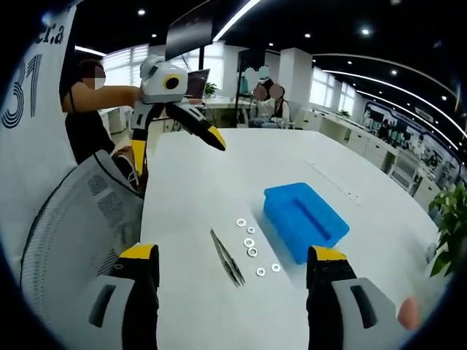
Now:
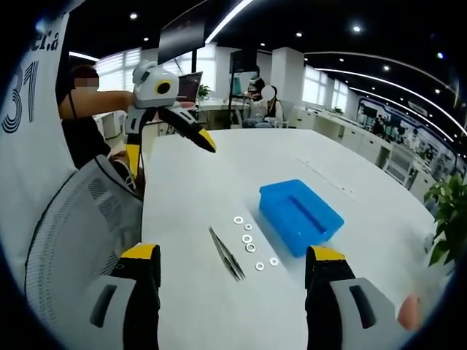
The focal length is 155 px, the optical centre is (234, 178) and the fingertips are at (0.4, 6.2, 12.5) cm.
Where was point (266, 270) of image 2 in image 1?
[267, 276]
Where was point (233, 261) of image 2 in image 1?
[233, 265]
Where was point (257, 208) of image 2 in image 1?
[260, 211]
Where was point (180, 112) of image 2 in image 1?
[189, 109]
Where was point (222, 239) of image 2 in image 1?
[223, 242]
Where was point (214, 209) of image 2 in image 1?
[217, 210]
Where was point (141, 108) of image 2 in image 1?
[148, 103]
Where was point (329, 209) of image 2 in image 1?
[334, 214]
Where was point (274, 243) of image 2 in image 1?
[277, 248]
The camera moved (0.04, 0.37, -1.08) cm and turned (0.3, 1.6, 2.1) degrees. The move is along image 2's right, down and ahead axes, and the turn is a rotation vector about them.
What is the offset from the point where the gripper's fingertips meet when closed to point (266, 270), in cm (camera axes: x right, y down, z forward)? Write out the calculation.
Same point in image 1: (267, 276)
Lens distortion: too large to triangulate
Depth by eye ~ 22.2 cm
Right of the camera ~ 5.4 cm
Down from the camera ~ 15.4 cm
From the fingertips = (right, down, depth) - fingertips = (5.4, 15.4, 22.2) - (0.4, 6.2, 12.5) = (5.0, 9.2, 9.7) cm
Would the fingertips close on that exact spot? no
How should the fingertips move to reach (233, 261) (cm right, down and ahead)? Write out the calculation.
Same point in image 1: (233, 265)
Lens distortion: too large to triangulate
Depth by eye ~ 23.5 cm
Right of the camera ~ -0.3 cm
Down from the camera ~ 14.0 cm
From the fingertips = (right, down, depth) - fingertips = (-0.3, 14.0, 23.5) - (0.4, 6.2, 12.5) = (-0.7, 7.8, 11.0) cm
Would the fingertips close on that exact spot? no
